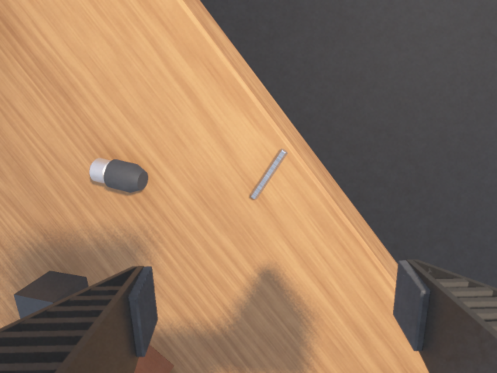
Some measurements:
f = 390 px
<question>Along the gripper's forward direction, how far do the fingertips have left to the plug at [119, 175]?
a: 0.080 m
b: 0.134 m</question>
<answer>b: 0.134 m</answer>
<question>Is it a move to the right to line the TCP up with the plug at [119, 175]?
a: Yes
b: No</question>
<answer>b: No</answer>
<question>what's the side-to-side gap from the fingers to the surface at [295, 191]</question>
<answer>right 0.020 m</answer>
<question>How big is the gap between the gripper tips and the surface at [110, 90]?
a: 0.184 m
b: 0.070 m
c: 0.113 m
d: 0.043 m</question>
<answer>a: 0.184 m</answer>
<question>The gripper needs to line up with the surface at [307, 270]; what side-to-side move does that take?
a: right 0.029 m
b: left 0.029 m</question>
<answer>a: right 0.029 m</answer>
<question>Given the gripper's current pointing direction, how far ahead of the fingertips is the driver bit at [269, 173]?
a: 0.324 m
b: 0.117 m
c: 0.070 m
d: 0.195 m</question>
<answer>b: 0.117 m</answer>
